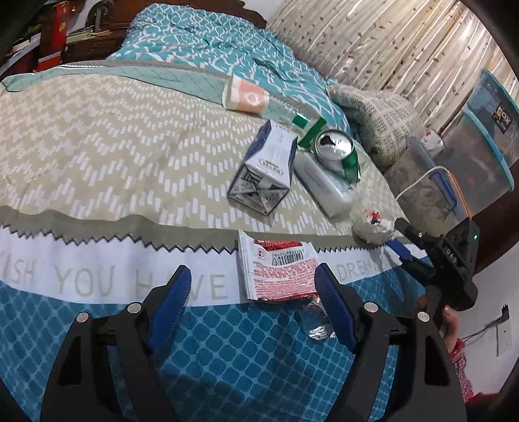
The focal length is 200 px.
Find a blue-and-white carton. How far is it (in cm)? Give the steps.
Pixel: (264, 169)
Endpoints: (244, 156), (291, 180)
Apparent size = √((291 - 244)² + (180 - 156)²) = 53 px
True size ≈ 4.6 cm
Distance = focal length · true size / apparent size = 200 · 4.6 / 53 = 17.4 cm
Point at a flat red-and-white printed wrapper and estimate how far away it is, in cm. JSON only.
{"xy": [275, 269], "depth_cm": 15.6}
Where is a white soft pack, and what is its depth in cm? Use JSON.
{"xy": [324, 182], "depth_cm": 24.0}
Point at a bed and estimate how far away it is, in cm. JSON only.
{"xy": [97, 136], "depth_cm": 14.7}
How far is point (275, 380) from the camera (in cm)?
11.0
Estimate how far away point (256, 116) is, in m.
0.353
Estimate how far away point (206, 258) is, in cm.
14.5
